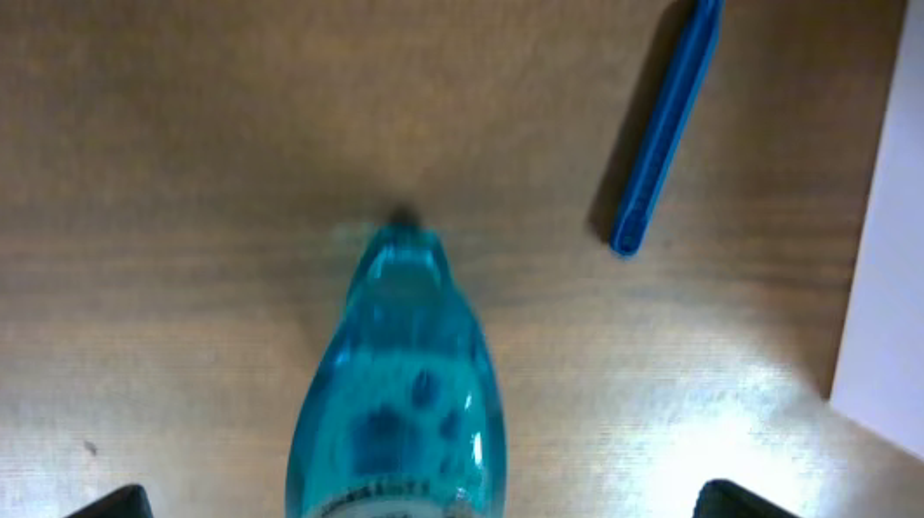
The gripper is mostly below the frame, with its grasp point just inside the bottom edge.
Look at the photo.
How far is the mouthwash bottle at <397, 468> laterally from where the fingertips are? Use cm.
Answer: I'd say 0.4 centimetres to the left.
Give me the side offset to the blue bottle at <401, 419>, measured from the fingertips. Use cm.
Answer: Probably 0.4 centimetres to the left.
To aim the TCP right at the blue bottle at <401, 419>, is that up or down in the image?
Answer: I'd say up.
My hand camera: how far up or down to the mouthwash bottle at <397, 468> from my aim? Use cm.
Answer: 1.5 centimetres up.
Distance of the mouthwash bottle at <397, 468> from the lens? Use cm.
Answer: Maybe 8.3 centimetres.
